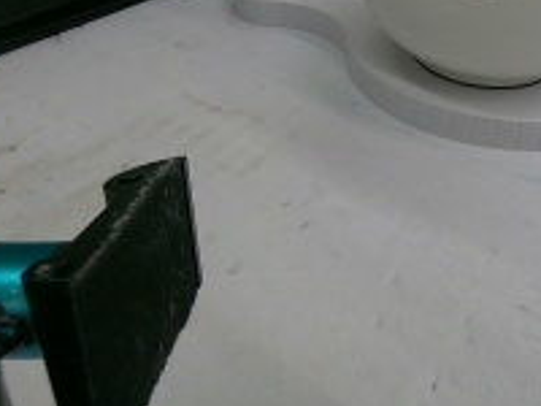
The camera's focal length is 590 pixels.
farther object (pixel (x=336, y=142) | pixel (x=98, y=385)): pixel (x=336, y=142)
farther object (pixel (x=196, y=177) | pixel (x=193, y=14)): pixel (x=193, y=14)
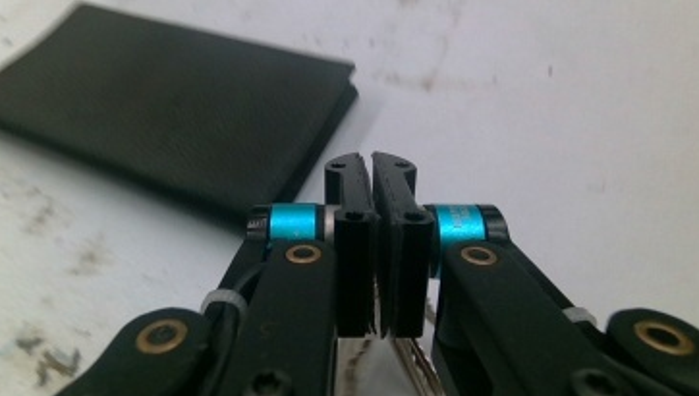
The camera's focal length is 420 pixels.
farther object (pixel (x=151, y=207) | pixel (x=514, y=302)): pixel (x=151, y=207)
